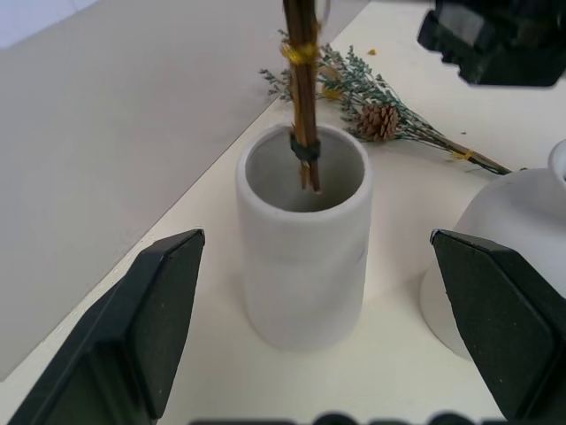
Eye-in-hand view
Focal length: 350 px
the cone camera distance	330 mm.
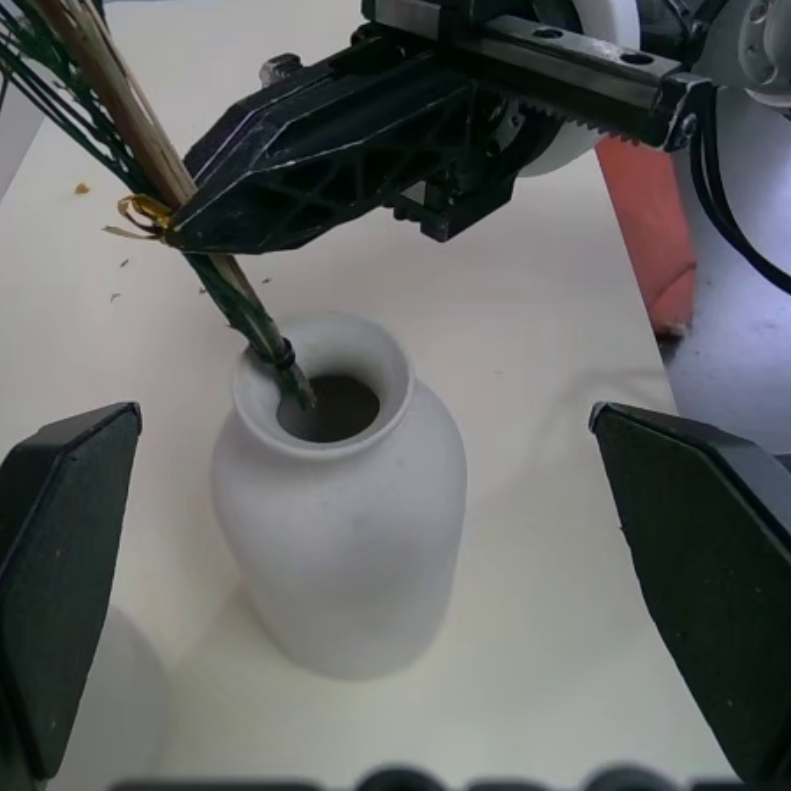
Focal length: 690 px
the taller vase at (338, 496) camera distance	176 mm.
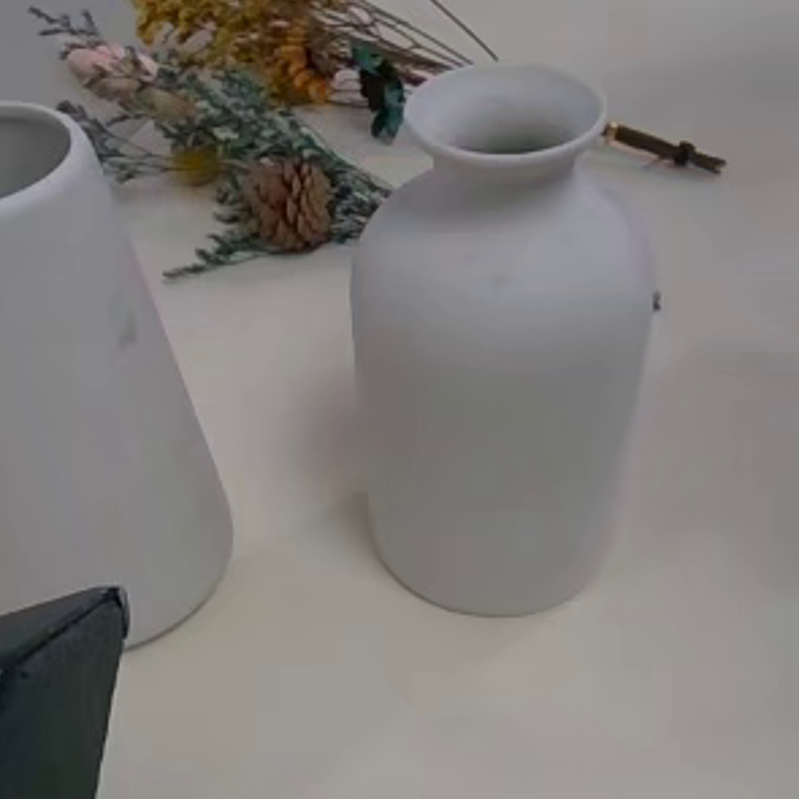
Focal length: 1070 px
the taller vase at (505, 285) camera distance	241 mm.
